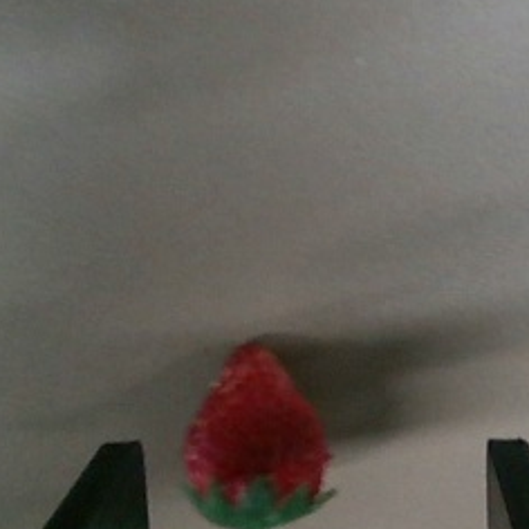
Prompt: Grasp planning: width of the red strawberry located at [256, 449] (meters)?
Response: 0.030

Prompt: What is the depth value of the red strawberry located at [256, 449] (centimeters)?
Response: 17.8

